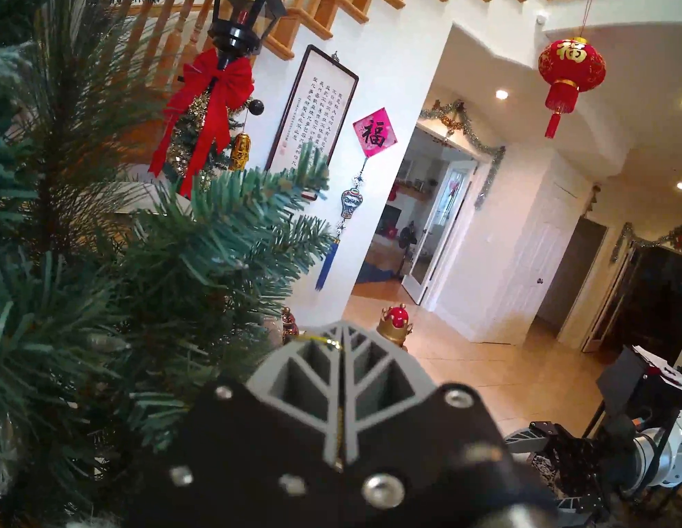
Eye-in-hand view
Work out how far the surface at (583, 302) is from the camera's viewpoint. Approximately 4728 millimeters
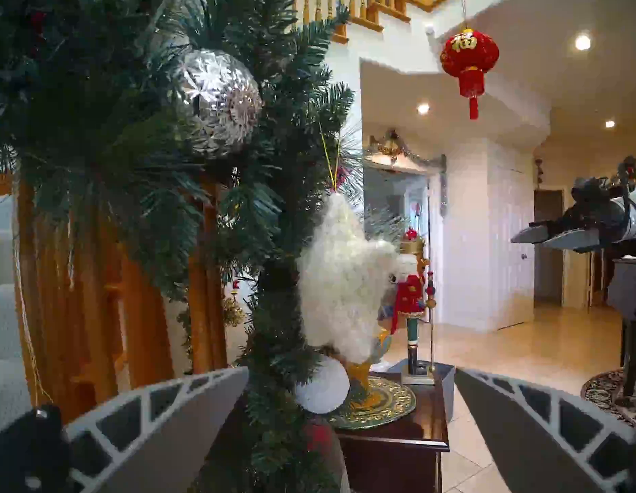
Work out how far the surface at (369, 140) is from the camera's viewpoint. Approximately 3748 millimeters
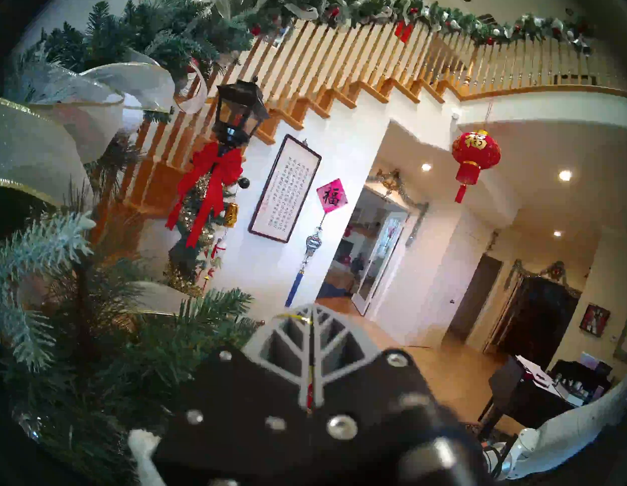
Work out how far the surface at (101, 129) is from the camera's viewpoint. Approximately 174 millimeters
